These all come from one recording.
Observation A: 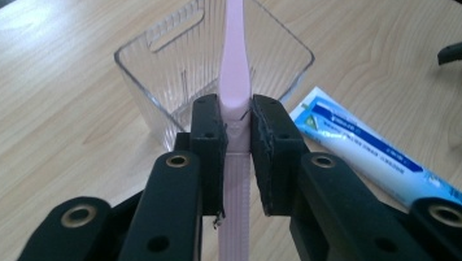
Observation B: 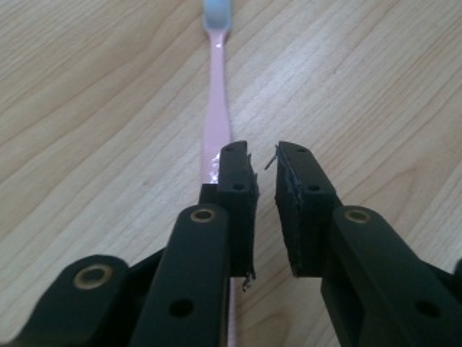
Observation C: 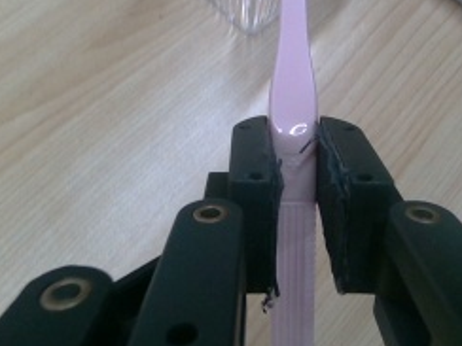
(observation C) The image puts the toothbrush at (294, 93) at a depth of 10.3cm.
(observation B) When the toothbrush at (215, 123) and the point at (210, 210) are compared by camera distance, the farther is the toothbrush at (215, 123).
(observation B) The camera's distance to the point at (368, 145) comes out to 13.3cm.
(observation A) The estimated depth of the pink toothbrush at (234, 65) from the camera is 10.6cm.
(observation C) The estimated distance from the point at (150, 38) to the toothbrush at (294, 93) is 16.1cm.
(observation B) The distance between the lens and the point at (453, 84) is 13.9cm.
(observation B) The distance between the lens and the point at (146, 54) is 14.5cm.
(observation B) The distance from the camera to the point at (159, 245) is 12.5cm.
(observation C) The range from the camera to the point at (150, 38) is 23.9cm.
